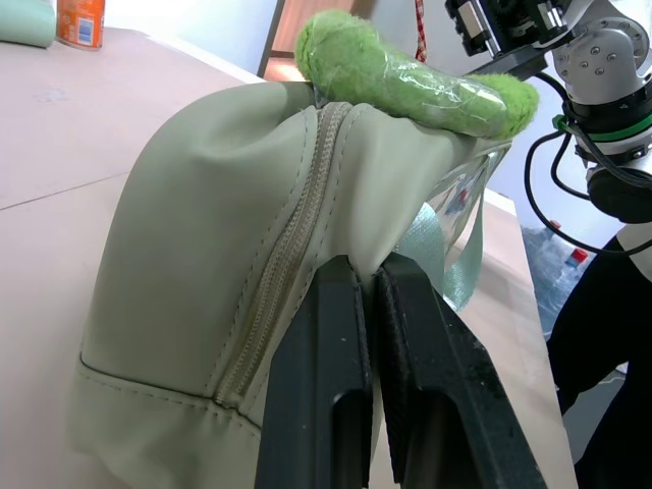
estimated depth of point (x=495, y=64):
211 mm
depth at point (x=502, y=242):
575 mm
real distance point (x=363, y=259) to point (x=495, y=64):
173 mm
